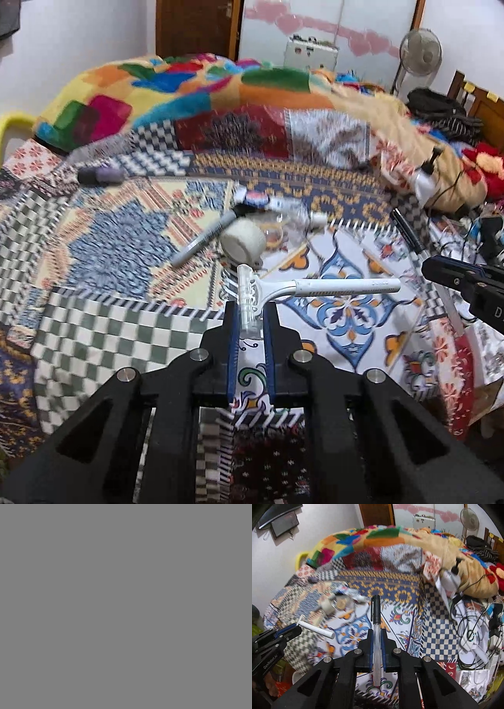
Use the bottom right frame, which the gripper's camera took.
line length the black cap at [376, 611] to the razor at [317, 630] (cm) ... 9
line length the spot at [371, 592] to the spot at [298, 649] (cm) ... 27
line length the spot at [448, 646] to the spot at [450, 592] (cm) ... 17
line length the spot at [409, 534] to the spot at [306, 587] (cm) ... 56
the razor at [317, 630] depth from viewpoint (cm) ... 12
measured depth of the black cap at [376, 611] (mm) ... 142
